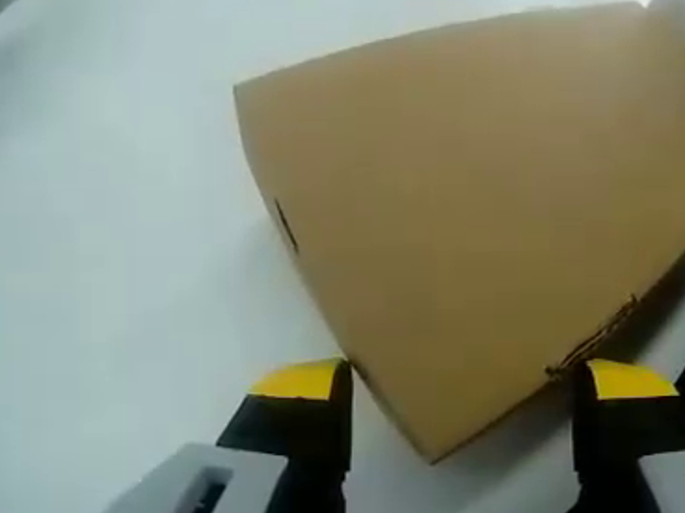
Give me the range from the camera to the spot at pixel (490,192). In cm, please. 12.1 centimeters
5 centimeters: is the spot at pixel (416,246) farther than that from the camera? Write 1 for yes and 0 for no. 1
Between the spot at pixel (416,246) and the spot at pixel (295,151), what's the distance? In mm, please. 53 millimeters
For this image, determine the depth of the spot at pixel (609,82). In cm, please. 14.5 centimeters
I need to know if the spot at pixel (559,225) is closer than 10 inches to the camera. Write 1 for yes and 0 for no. 1
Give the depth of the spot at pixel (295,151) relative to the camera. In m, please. 0.133 meters
